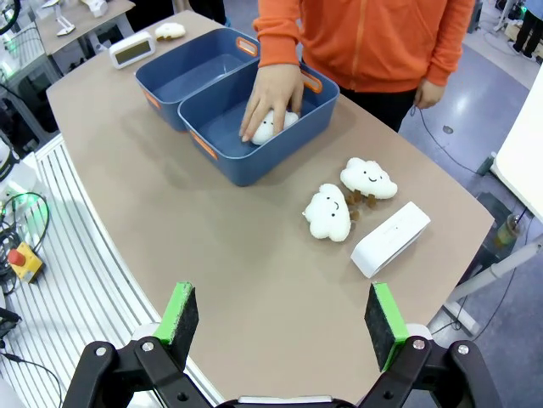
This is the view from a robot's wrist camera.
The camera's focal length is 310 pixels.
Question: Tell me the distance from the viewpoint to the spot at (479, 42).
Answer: The distance between the lens and the spot at (479, 42) is 2545 mm.

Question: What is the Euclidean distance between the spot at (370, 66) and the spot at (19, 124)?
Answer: The estimated distance from the spot at (19, 124) to the spot at (370, 66) is 2425 mm.

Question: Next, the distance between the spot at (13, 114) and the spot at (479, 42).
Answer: In the real scene, the spot at (13, 114) and the spot at (479, 42) are separated by 4619 mm, point to point.

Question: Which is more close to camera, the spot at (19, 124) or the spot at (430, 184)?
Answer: Weighing the spot at (19, 124) against the spot at (430, 184) for camera distance, the nearer is the spot at (430, 184).

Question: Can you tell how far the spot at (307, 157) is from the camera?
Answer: From where the picture was taken, the spot at (307, 157) is about 600 mm away.

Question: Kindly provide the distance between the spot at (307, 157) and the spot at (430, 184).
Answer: The direct distance between the spot at (307, 157) and the spot at (430, 184) works out to 258 mm.

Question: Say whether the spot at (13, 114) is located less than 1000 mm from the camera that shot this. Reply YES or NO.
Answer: NO

